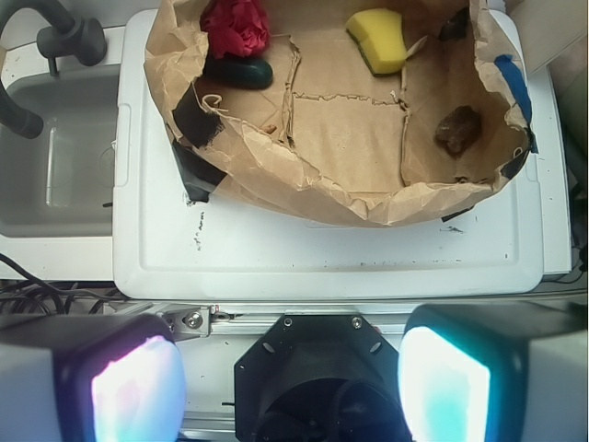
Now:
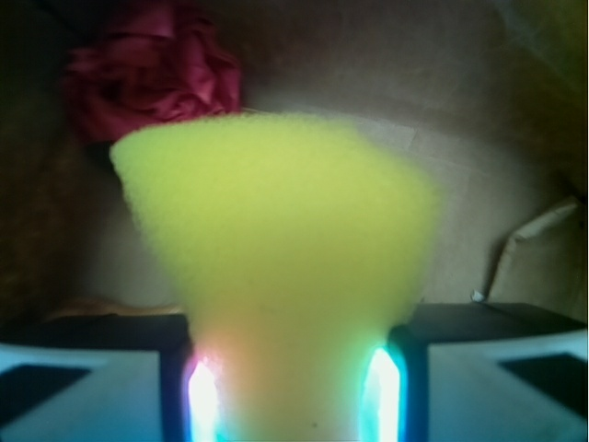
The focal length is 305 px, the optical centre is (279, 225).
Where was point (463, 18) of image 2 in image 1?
out of view
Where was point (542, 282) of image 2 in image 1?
[429, 80]
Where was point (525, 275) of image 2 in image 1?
[419, 78]
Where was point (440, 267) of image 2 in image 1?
[376, 84]
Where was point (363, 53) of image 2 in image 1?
out of view
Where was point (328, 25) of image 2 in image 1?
out of view
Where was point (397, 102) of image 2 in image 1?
[336, 18]
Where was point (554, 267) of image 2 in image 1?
[433, 72]
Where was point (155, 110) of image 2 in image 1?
[243, 34]
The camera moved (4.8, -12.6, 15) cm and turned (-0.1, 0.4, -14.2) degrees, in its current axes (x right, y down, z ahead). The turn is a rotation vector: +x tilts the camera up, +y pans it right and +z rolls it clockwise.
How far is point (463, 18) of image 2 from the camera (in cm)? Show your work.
Same point in image 1: out of view, so can't triangulate
Depth ≈ 9.4 cm
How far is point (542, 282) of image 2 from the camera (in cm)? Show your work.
Same point in image 1: (429, 80)
Lens distortion: too large to triangulate
Depth ≈ 13.0 cm
